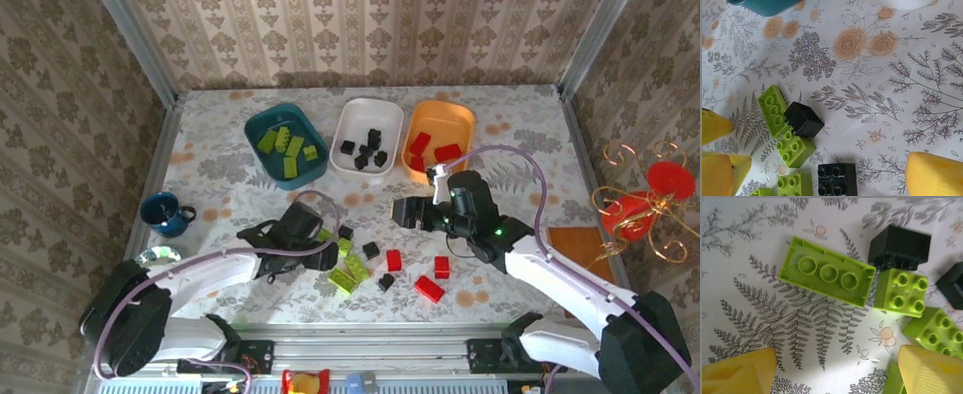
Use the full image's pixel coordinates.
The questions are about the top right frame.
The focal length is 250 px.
Right now, the black brick at (x=837, y=180) is 15.2 cm from the gripper tips.
